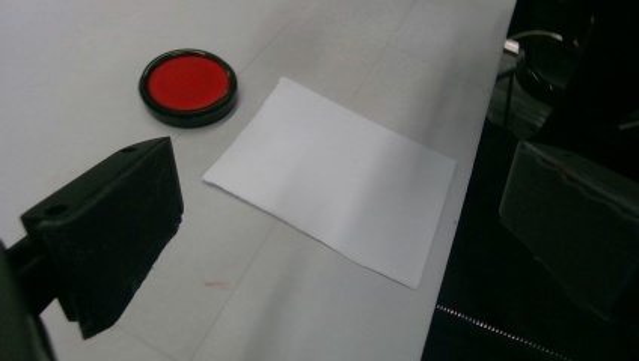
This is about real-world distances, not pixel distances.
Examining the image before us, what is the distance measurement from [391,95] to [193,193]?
17.7cm

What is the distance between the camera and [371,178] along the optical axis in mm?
232

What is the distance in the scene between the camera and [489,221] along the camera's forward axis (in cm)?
26.2

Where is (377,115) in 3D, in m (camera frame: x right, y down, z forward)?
(0.048, -0.053, 0.264)

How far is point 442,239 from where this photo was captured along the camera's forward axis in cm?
21.6

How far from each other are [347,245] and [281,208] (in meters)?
0.05

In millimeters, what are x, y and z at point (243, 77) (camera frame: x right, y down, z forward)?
(-60, -83, 264)

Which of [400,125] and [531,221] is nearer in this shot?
[531,221]

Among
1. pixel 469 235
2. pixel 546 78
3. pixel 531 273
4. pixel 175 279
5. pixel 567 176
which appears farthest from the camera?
pixel 546 78

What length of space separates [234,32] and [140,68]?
8.6 centimetres

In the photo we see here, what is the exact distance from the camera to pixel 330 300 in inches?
7.32

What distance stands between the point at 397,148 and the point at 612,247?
0.650 feet

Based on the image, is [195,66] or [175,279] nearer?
[175,279]

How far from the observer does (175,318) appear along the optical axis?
0.17 m

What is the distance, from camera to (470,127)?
0.28 metres

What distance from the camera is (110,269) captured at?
61 millimetres

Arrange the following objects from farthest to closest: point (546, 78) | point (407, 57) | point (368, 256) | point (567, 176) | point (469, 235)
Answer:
point (546, 78), point (407, 57), point (469, 235), point (368, 256), point (567, 176)

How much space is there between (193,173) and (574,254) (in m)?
0.20

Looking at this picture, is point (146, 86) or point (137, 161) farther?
point (146, 86)

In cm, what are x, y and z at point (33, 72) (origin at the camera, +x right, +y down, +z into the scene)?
(-20.9, -7.9, 23.8)

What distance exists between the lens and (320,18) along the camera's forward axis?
31.8 cm

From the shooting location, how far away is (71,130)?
0.22 metres
